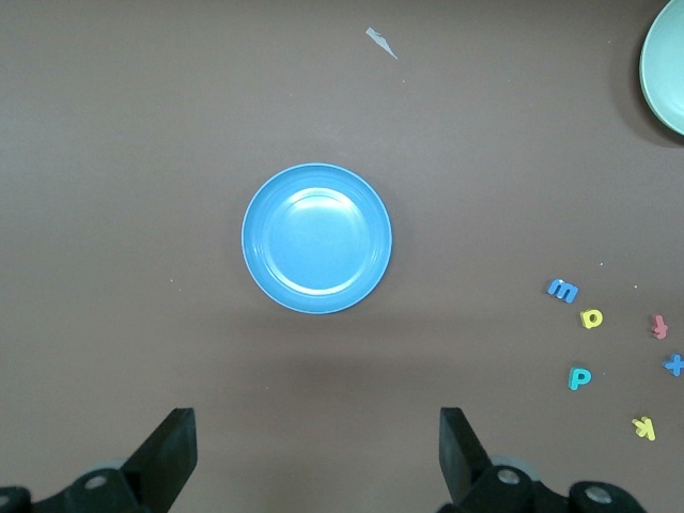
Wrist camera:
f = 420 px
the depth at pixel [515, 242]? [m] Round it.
0.56 m
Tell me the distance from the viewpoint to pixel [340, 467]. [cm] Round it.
60 cm
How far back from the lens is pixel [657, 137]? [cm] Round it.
54 cm
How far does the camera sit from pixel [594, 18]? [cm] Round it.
53 cm
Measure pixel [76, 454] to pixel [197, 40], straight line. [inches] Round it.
24 in
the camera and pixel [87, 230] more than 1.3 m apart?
nope
